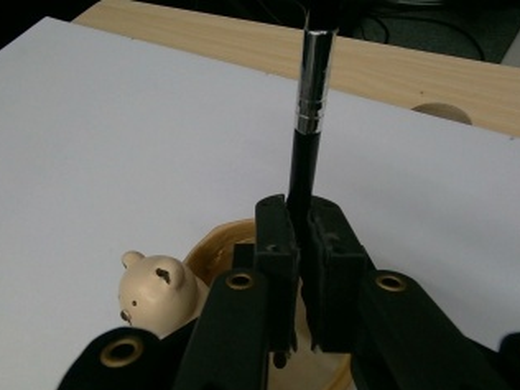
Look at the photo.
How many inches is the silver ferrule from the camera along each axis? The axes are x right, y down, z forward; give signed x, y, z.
[0.5, -0.9, 3.0]
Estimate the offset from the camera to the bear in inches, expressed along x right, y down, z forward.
[-1.2, 1.2, 4.3]
